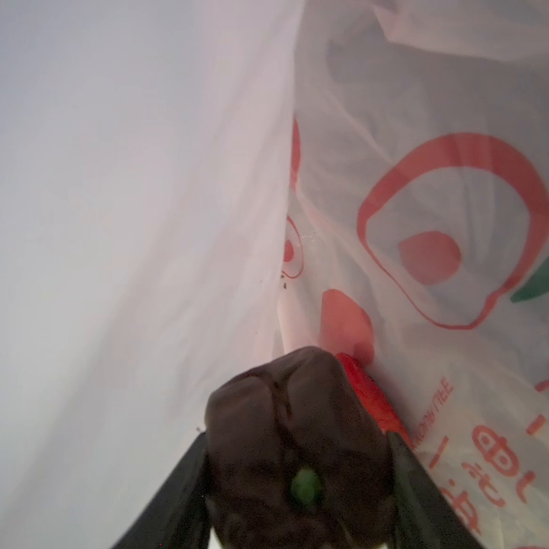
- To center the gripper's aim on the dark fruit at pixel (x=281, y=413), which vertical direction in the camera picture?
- Up, in its own frame.
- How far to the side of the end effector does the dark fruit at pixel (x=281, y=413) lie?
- It comes to 0.4 centimeters to the left.
